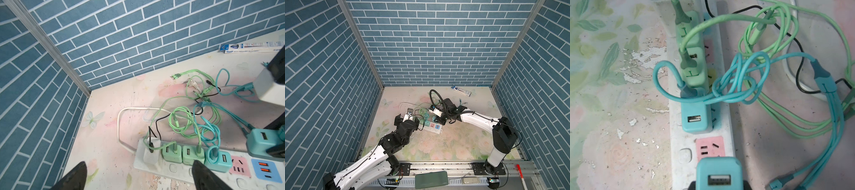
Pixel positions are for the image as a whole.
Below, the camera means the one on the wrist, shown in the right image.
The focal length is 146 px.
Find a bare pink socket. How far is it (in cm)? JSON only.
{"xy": [709, 147], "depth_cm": 17.6}
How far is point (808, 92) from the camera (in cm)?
18.7
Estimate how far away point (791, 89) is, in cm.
21.4
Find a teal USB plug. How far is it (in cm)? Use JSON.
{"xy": [718, 183], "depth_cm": 7.9}
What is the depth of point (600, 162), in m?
0.213
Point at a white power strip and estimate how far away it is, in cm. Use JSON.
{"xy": [677, 135], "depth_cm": 18.2}
